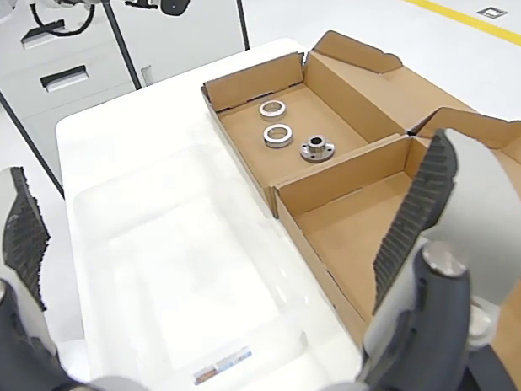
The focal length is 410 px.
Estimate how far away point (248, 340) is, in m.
0.455
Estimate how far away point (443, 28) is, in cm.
240.5
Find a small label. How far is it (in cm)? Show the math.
Pixel: (232, 361)
Edge pixels: (194, 380), (251, 351)
Span in the image = √((251 − 194)² + (380 − 351)²) = 64 px
Real span ≈ 6.8 cm
Depth = focal length × real span ÷ span in the image = 410 × 6.8 ÷ 64 = 43.6 cm
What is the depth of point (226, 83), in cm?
79.1
